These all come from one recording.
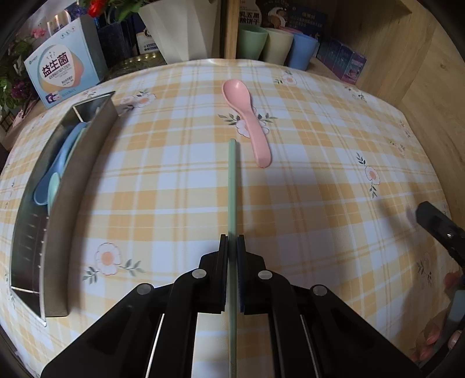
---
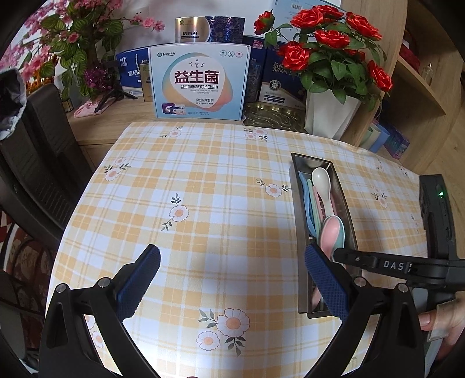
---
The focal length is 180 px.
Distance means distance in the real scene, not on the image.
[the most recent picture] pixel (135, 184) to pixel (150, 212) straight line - 0.07 metres
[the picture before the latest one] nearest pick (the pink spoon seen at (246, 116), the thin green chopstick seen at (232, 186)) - the thin green chopstick
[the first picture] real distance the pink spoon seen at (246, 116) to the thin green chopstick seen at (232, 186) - 0.10 metres
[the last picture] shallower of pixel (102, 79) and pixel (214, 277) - pixel (214, 277)
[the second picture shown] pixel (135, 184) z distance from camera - 0.29 metres
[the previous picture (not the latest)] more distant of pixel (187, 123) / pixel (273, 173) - pixel (187, 123)
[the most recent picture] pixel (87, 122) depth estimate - 0.49 metres
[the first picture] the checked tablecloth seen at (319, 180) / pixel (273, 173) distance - 0.05 metres
